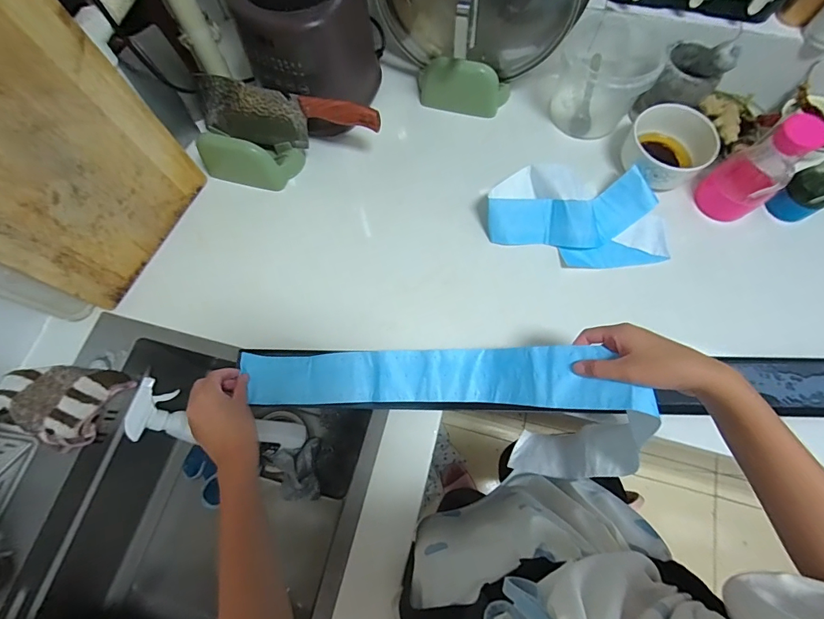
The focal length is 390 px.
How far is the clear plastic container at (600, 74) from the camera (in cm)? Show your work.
Endpoints: (644, 20), (556, 126)
Actual size ~ 22.7 cm
Size in pixels = sqrt((644 - 556)**2 + (126 - 20)**2) = 138 px
Depth = focal length * actual size / size in pixels = 390 * 22.7 / 138 = 64.2 cm
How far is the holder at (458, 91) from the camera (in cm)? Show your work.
Endpoints: (417, 78), (509, 95)
Actual size ~ 15.9 cm
Size in pixels = sqrt((509 - 417)**2 + (95 - 78)**2) = 94 px
Depth = focal length * actual size / size in pixels = 390 * 15.9 / 94 = 66.0 cm
